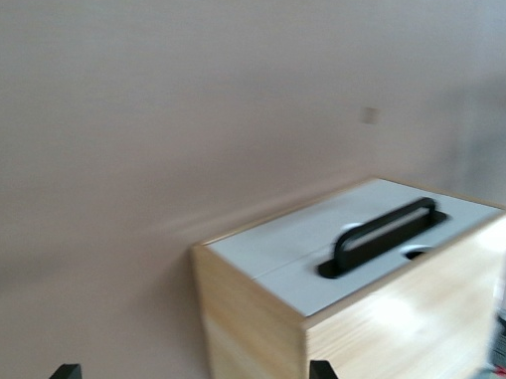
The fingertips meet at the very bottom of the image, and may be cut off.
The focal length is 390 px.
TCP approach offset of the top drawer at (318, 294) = 184mm.
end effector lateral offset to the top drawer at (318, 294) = 98mm right.
